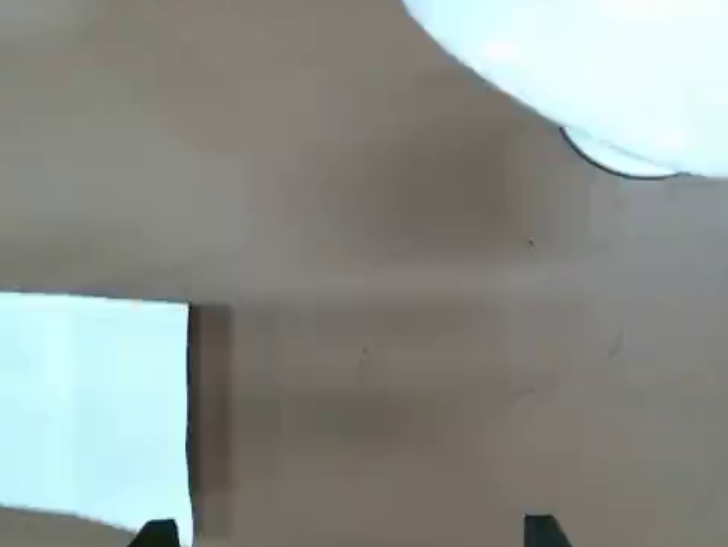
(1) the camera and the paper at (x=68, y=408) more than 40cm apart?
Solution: Yes.
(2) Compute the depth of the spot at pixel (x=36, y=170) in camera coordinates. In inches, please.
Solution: Approximately 22in.
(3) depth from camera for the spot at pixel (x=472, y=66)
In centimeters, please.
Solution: Approximately 13cm.
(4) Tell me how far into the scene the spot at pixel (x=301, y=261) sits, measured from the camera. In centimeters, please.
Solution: Approximately 49cm.
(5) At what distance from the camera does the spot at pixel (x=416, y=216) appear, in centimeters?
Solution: Approximately 46cm.
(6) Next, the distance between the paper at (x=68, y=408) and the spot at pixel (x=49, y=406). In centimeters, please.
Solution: Approximately 2cm.
